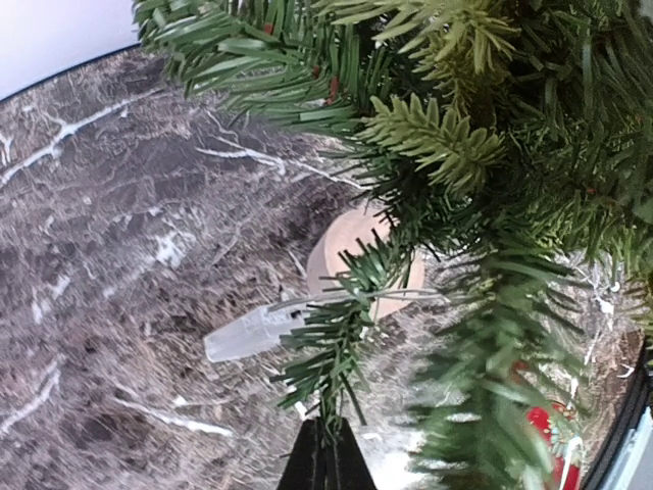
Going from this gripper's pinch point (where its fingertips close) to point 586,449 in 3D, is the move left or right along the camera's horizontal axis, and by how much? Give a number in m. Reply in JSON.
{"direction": "right", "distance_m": 0.322}

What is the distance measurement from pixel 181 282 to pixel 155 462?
13.3 cm

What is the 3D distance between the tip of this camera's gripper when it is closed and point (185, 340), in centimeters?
16.7

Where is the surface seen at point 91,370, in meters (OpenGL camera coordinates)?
(-0.158, -0.087, -0.199)

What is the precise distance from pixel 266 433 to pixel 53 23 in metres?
0.431

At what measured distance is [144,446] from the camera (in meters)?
0.191

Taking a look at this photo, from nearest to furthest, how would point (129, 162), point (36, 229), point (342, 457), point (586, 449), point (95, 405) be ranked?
point (342, 457)
point (95, 405)
point (36, 229)
point (129, 162)
point (586, 449)

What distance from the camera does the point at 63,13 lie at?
0.236 m

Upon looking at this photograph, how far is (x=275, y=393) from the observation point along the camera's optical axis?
23.3 centimetres

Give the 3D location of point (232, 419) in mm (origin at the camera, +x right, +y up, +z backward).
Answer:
(-59, -119, -217)

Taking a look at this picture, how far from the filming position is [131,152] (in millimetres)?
267

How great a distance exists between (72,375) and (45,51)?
0.331m

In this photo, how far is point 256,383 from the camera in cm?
23.2

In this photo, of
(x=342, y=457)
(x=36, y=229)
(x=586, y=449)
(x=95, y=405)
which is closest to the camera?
(x=342, y=457)

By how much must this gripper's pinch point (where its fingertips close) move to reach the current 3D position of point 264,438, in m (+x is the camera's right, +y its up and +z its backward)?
(-0.040, -0.080, -0.126)

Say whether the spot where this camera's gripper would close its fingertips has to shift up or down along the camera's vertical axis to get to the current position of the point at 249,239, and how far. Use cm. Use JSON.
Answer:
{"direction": "up", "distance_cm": 5.9}

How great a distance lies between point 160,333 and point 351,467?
19.9 centimetres

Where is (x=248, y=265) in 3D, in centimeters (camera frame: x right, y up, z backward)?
(-5.3, -1.5, -26.2)

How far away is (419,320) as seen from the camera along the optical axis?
0.287 meters

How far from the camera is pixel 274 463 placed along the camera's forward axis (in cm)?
21.2

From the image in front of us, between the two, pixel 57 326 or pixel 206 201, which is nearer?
pixel 57 326

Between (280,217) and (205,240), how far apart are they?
6.3 cm

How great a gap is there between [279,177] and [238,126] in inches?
2.60

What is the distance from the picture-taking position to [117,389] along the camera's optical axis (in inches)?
7.91

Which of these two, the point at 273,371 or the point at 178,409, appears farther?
the point at 273,371

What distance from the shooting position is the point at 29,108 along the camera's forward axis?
0.249 meters

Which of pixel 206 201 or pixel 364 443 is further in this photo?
pixel 206 201
